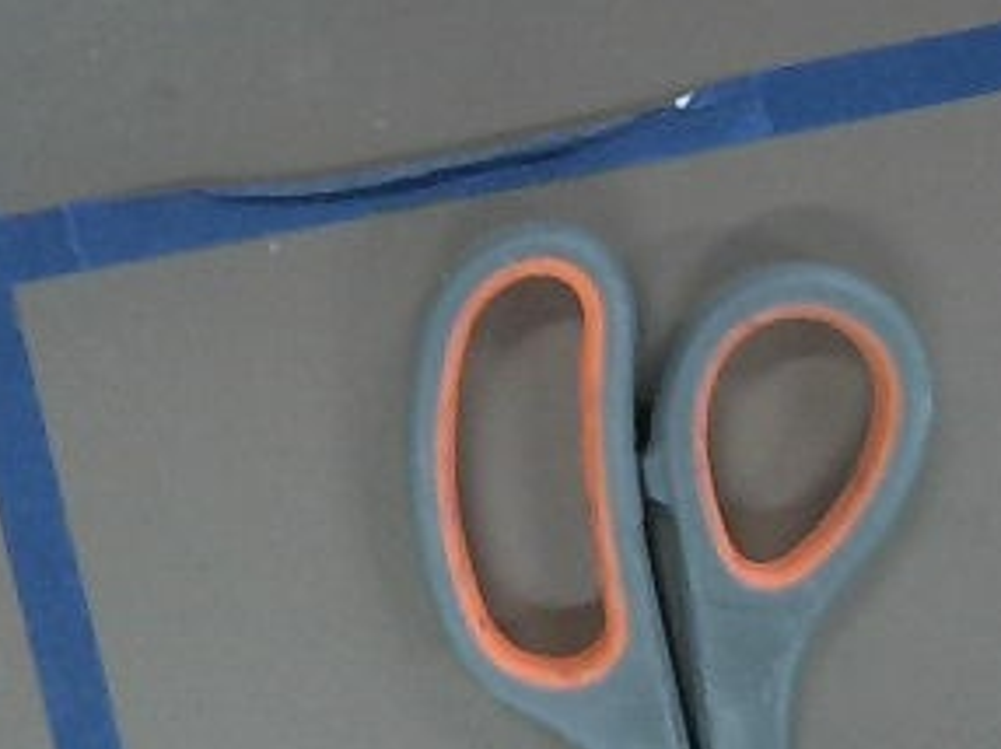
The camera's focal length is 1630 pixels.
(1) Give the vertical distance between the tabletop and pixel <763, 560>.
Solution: approximately 0.0 centimeters
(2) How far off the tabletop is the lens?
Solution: approximately 24.4 centimeters
